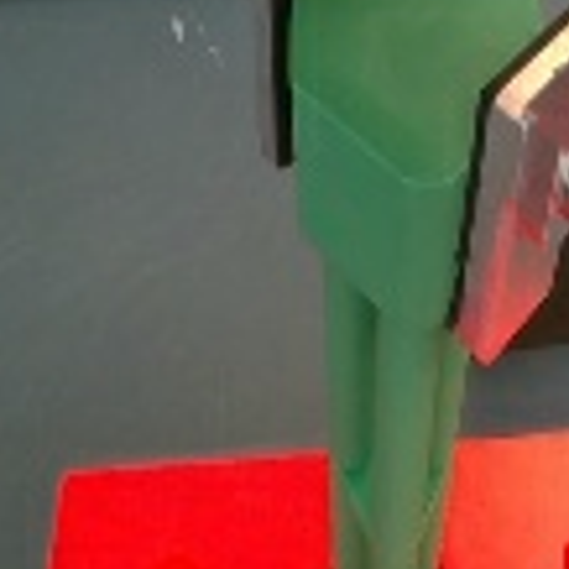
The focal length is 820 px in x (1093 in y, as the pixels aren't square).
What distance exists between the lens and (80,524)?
26.8 cm

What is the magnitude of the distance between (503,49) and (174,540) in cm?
17.4

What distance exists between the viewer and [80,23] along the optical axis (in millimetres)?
492

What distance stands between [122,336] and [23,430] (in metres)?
0.052

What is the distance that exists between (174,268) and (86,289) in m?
0.041

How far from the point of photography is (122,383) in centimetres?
35.9

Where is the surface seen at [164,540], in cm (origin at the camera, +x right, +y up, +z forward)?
(-3.8, -6.2, 26.2)

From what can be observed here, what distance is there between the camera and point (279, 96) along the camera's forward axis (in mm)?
146

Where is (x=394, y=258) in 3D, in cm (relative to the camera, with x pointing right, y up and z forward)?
(1.7, 0.3, 12.6)

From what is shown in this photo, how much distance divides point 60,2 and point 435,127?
1.396ft

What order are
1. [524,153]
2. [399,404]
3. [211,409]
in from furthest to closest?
[211,409]
[399,404]
[524,153]

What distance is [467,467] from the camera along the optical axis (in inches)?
10.43

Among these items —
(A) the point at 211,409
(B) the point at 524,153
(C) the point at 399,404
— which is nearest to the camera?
(B) the point at 524,153

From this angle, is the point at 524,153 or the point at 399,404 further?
the point at 399,404

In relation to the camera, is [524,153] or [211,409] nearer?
[524,153]

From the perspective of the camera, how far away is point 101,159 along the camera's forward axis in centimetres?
43.1

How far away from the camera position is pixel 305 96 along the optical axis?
5.11 inches

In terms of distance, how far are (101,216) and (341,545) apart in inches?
9.21

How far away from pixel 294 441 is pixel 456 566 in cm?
10.2

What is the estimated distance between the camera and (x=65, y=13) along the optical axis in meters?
0.498

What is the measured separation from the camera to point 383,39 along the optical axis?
132 mm

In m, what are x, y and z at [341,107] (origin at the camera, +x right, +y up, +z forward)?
(0.009, 0.020, 0.126)
